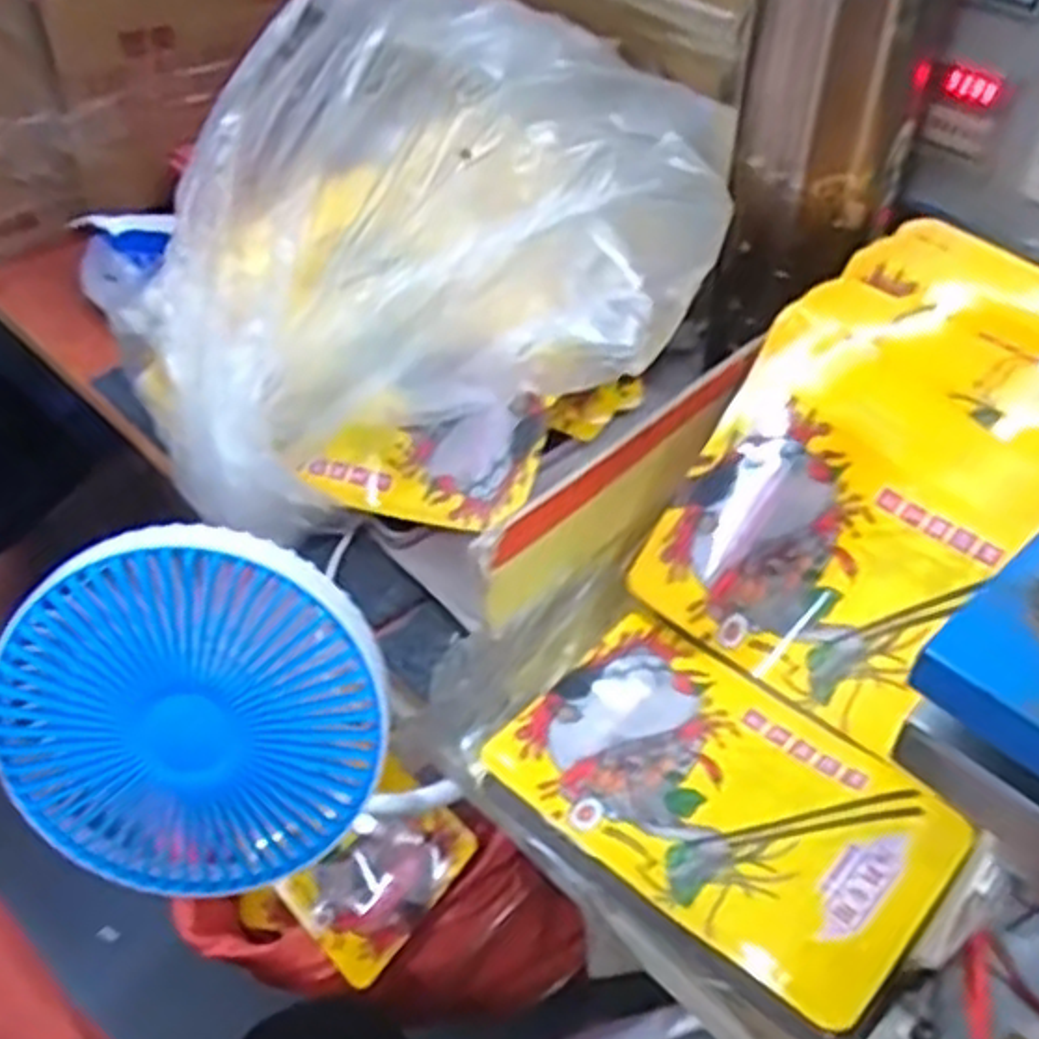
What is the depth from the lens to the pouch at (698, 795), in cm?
44.0
